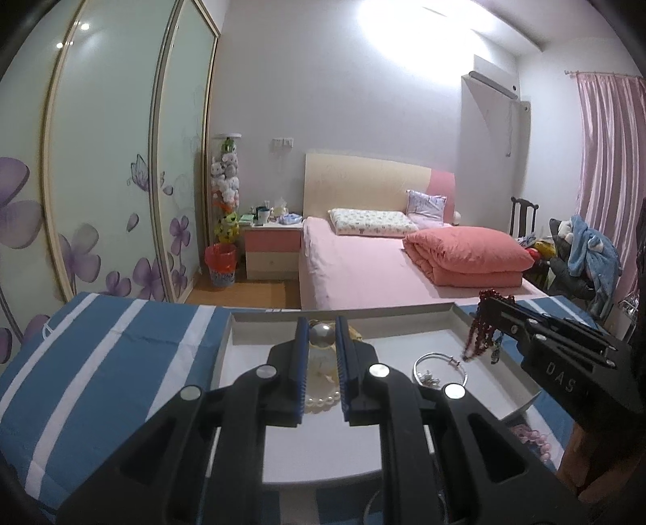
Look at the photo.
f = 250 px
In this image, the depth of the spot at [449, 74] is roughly 1745 mm.
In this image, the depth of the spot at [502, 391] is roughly 207 mm.
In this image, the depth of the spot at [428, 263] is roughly 1268 mm.
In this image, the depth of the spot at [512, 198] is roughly 1893 mm.
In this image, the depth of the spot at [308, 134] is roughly 1914 mm.
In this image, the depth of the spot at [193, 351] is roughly 257 mm.
